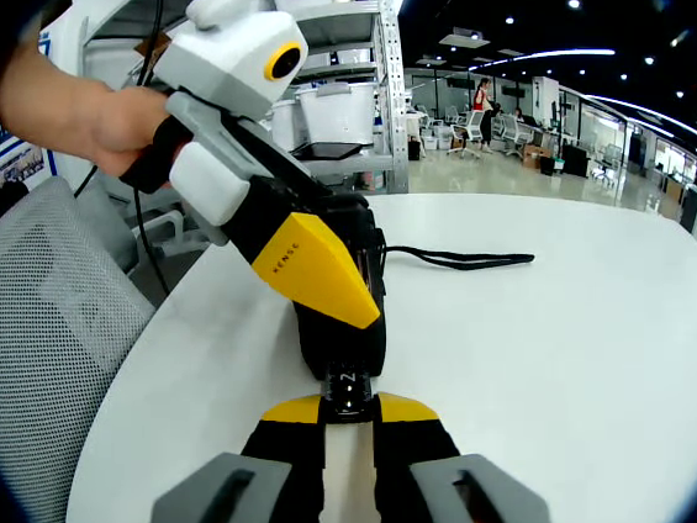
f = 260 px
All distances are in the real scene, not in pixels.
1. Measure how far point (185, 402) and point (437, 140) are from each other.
493.1 centimetres
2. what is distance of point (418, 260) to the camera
23.4 centimetres
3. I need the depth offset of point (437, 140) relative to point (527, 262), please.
393.9 centimetres
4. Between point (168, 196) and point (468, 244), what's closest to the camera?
point (468, 244)
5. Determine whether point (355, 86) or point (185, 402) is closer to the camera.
point (185, 402)
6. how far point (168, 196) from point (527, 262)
122.8 centimetres
